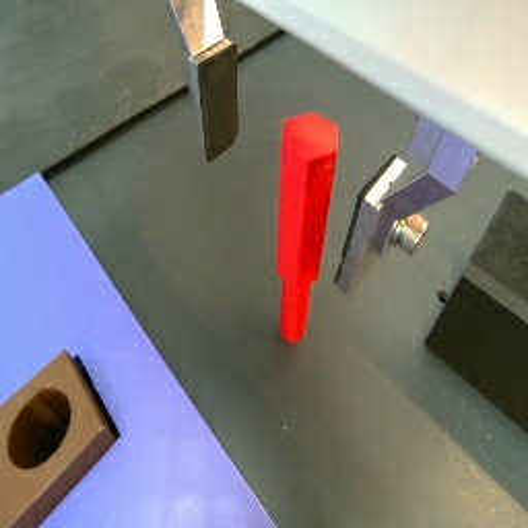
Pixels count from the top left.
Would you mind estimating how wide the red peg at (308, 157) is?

1.9 cm.

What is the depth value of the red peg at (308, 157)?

10.9 cm.

